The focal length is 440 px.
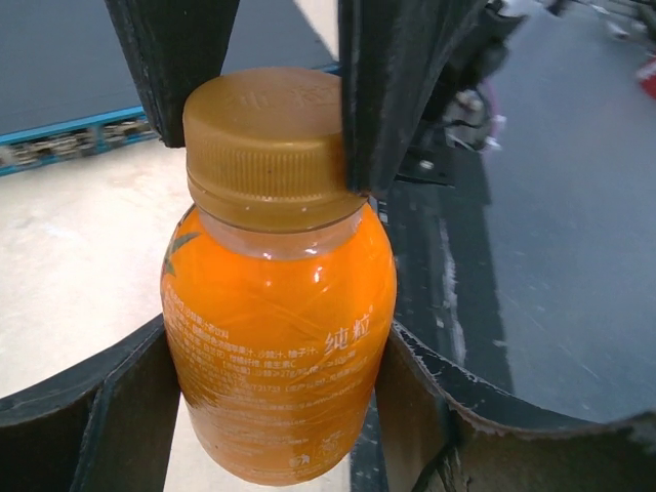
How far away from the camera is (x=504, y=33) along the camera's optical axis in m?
0.375

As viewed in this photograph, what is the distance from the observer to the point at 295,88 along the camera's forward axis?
0.302 ft

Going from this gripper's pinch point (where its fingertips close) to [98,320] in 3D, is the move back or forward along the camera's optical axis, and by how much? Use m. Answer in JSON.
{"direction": "forward", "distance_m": 0.160}

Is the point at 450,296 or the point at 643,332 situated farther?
the point at 643,332

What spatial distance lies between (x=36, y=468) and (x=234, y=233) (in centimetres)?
5.0

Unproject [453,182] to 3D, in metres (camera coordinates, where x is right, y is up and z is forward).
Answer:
(0.128, 0.065, 0.463)

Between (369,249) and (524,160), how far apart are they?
0.474m

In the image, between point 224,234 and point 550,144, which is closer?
point 224,234

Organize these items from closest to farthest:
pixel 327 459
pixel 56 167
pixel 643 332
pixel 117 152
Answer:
pixel 327 459 → pixel 56 167 → pixel 117 152 → pixel 643 332

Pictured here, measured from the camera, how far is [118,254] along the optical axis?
33.1 cm

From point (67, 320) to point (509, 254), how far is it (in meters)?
0.396

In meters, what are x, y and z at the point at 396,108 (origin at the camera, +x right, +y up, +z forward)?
(0.011, 0.023, 0.073)

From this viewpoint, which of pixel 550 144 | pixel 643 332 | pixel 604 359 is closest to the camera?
pixel 604 359

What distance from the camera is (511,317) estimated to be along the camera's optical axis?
0.419m

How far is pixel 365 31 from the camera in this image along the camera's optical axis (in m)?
0.065

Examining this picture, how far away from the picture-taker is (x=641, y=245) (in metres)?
0.520

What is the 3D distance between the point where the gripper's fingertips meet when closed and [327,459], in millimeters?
45

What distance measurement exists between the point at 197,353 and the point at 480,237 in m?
0.389

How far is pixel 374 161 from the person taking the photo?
0.077 metres

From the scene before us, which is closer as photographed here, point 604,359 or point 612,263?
point 604,359

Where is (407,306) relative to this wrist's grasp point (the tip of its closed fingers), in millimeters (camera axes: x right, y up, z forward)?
(84, -28, 241)

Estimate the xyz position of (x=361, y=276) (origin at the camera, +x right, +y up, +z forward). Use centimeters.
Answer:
(0.7, -0.7, 10.1)

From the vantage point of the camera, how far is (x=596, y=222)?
0.510 meters

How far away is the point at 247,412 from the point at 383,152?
0.240ft

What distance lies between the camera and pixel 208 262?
9.5cm

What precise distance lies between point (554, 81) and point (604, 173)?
0.467ft

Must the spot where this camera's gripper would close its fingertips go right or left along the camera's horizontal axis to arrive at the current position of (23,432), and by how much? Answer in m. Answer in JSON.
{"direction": "left", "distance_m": 0.025}
